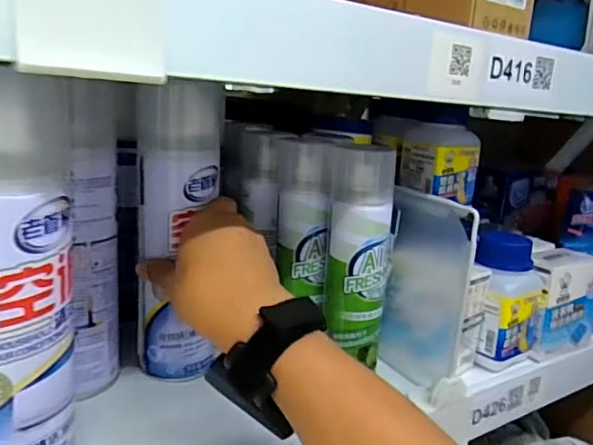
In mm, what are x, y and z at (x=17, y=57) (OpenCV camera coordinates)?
(-111, -66, 214)

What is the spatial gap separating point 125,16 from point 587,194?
518mm

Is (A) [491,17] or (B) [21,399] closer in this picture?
(B) [21,399]

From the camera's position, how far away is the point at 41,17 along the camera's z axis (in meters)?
0.216

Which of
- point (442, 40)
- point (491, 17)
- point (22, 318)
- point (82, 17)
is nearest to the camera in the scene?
point (82, 17)

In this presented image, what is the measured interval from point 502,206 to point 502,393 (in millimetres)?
274

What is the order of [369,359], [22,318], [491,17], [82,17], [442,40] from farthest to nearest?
[369,359] > [491,17] > [442,40] > [22,318] > [82,17]

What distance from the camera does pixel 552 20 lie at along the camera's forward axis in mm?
777

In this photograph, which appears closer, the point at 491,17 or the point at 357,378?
the point at 357,378

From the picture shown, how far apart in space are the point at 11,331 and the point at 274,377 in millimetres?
138

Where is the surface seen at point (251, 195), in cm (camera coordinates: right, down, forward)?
(-4.1, -2.5, 48.2)

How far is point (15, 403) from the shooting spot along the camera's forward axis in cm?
28.3

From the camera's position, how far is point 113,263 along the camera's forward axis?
0.411 meters

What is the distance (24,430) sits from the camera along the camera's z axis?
28.9 cm

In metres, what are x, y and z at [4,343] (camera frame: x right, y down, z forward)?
(-0.148, 0.062, 0.273)

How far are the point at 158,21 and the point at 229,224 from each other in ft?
0.526

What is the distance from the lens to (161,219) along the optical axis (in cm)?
41.3

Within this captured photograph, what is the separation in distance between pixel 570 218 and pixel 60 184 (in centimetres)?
52.5

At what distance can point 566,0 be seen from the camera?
757mm

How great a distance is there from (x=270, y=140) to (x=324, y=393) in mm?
263

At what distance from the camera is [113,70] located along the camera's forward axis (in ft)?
0.773

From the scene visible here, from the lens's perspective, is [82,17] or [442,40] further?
[442,40]

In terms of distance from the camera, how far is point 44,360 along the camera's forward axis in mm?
289
